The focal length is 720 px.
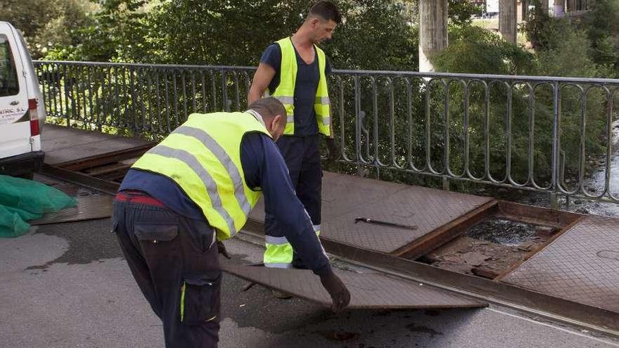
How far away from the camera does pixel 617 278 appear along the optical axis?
4777 millimetres

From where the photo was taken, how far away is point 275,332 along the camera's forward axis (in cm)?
436

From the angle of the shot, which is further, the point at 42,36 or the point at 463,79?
the point at 42,36

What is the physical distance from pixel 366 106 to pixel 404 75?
73.5 inches

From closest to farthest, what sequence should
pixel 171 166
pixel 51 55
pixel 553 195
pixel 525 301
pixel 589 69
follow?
pixel 171 166, pixel 525 301, pixel 553 195, pixel 51 55, pixel 589 69

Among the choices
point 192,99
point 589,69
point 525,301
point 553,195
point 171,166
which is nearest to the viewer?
point 171,166

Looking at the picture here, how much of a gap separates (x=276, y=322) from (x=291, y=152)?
3.88 feet

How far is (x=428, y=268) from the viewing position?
16.7 feet

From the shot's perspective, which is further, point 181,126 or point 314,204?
point 314,204

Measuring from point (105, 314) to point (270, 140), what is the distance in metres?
2.15

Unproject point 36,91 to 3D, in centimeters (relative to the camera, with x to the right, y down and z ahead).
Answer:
(-298, -91, 789)

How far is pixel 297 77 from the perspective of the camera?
498 centimetres

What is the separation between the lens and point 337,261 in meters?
5.62

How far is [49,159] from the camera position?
29.8 feet

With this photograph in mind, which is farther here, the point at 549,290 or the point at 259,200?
the point at 259,200

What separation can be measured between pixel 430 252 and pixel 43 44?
81.5ft

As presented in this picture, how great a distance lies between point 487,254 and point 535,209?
90cm

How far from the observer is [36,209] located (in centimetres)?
693

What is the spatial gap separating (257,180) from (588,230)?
3.56 metres

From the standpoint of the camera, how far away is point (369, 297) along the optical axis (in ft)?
13.1

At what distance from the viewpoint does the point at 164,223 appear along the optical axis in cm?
294

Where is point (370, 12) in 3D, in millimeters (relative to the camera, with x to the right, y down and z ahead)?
(1139, -3028, 13516)

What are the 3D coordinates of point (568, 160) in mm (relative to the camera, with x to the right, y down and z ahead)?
(4298, -222, 12008)
